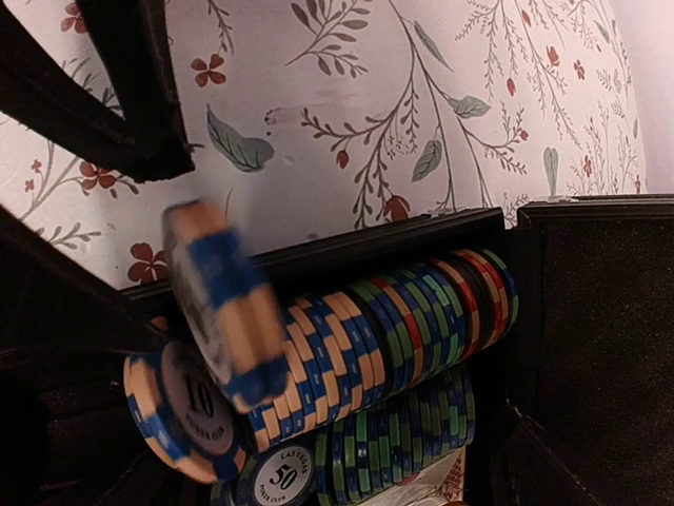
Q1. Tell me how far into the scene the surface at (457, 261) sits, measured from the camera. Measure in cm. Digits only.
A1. 11.4

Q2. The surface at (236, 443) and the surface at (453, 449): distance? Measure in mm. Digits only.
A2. 87

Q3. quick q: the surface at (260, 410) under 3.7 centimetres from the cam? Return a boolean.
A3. False

